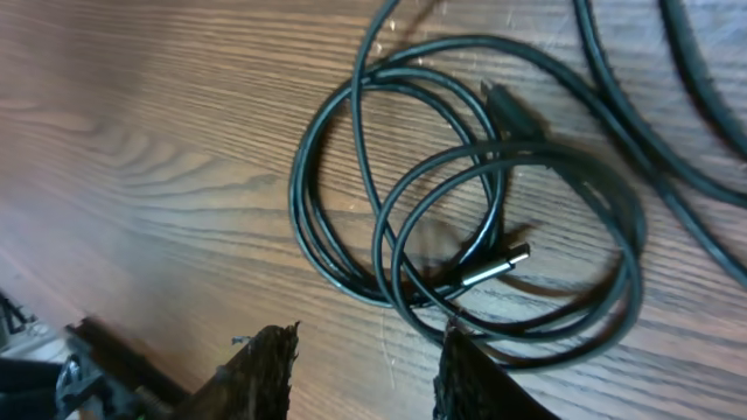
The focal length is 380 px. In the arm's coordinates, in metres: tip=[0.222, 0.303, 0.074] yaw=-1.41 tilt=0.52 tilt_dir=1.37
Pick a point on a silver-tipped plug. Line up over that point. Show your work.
Silver-tipped plug: at (496, 267)
Going straight down, the gripper lands at: (460, 246)
Error right in the picture ≈ 0.018 m
Error up in the picture ≈ -0.003 m
Picture right, in the arm's axes = (cos(yaw), sin(yaw)) = (cos(-1.41), sin(-1.41)) = (0.160, -0.987)
Picture up, in the arm's axes = (-sin(yaw), cos(yaw)) = (0.987, 0.160)
Move = error right × picture right + error up × picture up = 0.018 × (0.160, -0.987) + (-0.003) × (0.987, 0.160) = (0.000, -0.018) m
Goal = tip + move = (0.222, 0.303) + (0.000, -0.018) = (0.222, 0.285) m
Length of the move = √(0.000² + (-0.018)²) = 0.018 m
Lined up to begin with (within 0.02 m)? 0.018 < 0.02, so yes
